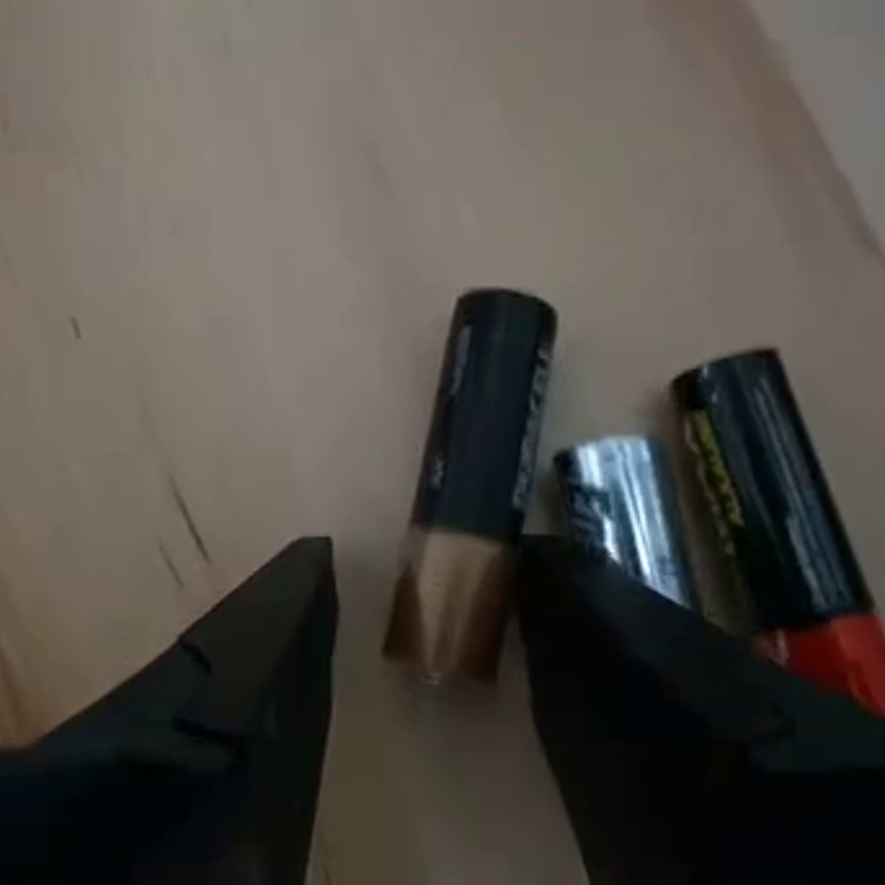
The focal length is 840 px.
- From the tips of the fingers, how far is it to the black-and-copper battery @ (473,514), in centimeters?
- I estimate 1.5 centimeters.
